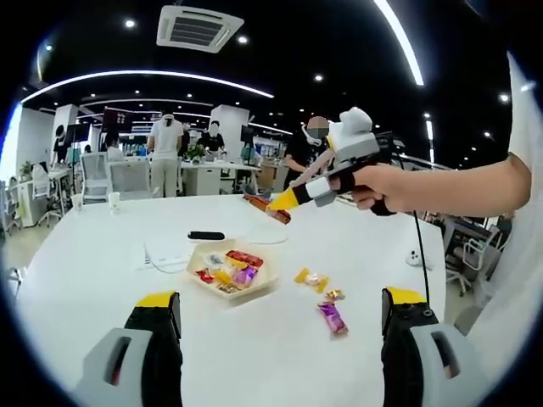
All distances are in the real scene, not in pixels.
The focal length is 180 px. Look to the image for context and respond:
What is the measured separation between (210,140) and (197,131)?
2.56 metres

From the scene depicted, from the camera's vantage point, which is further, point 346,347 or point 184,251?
point 184,251

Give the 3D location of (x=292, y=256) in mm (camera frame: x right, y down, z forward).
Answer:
(44, 140, 517)

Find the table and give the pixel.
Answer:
(76, 280)

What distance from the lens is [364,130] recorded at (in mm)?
216

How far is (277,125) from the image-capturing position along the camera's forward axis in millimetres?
5688

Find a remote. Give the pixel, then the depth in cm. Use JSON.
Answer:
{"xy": [206, 235], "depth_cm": 52.6}

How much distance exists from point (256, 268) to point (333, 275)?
0.666ft

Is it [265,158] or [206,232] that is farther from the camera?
[265,158]

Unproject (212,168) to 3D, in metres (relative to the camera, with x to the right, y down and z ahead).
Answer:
(-1.033, -0.645, 2.679)

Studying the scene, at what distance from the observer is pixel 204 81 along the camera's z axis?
3652mm

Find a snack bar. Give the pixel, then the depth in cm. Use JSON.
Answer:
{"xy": [265, 209], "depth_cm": 28.5}

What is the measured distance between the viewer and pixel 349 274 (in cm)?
45.1

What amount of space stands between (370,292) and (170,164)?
2369mm

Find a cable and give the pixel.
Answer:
[165, 270]

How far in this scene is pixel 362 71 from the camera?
2.40m

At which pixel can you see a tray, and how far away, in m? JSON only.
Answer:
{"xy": [222, 275], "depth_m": 0.348}

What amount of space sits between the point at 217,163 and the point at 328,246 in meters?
3.13

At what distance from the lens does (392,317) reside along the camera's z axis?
0.07m

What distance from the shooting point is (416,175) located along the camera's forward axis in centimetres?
18.8

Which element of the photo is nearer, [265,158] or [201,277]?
[201,277]

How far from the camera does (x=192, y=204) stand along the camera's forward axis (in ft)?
2.67
